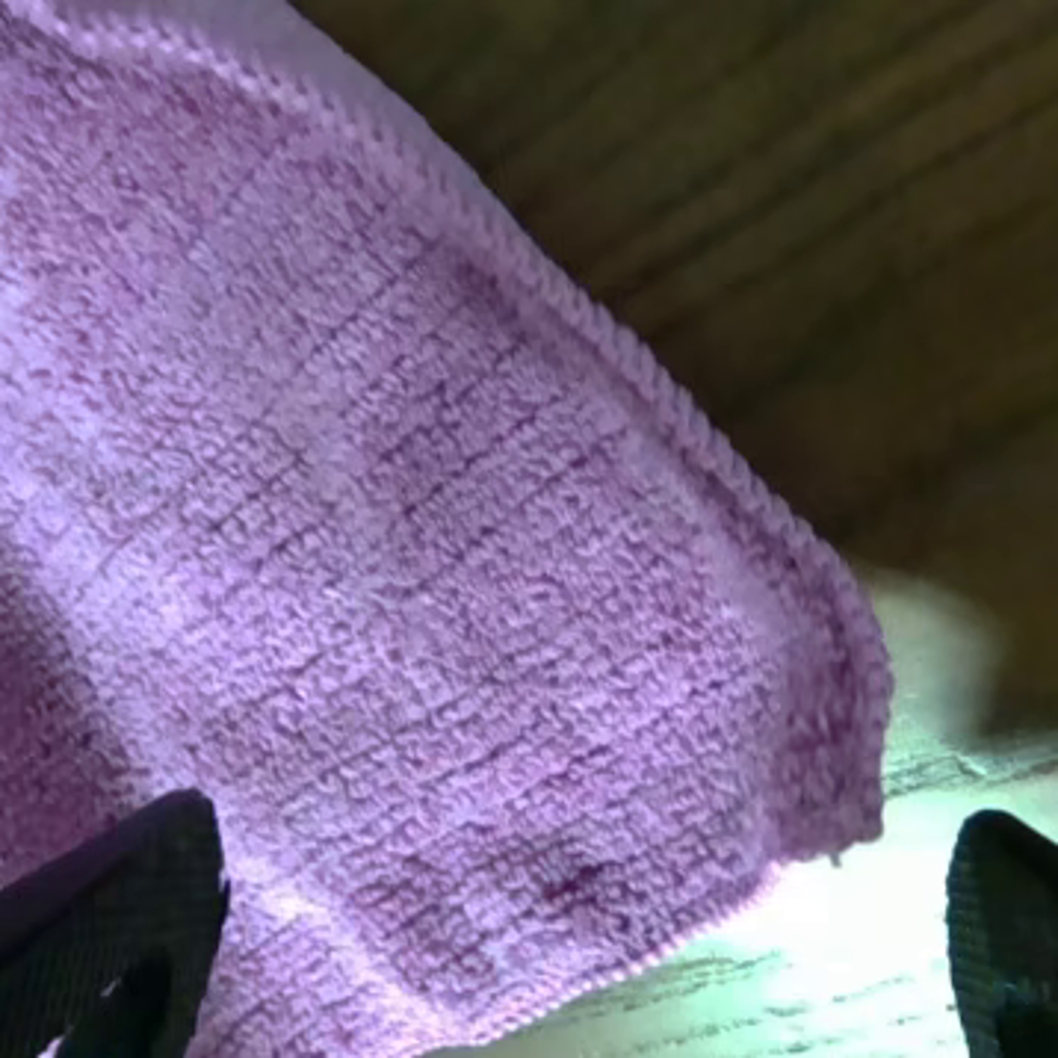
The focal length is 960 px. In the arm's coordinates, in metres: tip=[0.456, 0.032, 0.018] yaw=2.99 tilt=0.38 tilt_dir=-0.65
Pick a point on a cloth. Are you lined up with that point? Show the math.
Cloth: at (187, 486)
Spot straight below the gripper: (646, 769)
Offset right in the image ≈ -0.063 m
Offset up in the image ≈ 0.031 m
Image right, in the arm's axes = (cos(yaw), sin(yaw)) = (cos(2.99), sin(2.99)) = (-0.989, 0.151)
Image up, in the arm's axes = (-sin(yaw), cos(yaw)) = (-0.151, -0.989)
Move = offset right × image right + offset up × image up = -0.063 × (-0.989, 0.151) + 0.031 × (-0.151, -0.989) = (0.058, -0.040) m
New position = tip + move = (0.456, 0.032) + (0.058, -0.040) = (0.514, -0.008) m
Length of the move = √(0.058² + (-0.040)²) = 0.070 m
Lined up (within 0.02 m)? 0.070 ≥ 0.02, so no
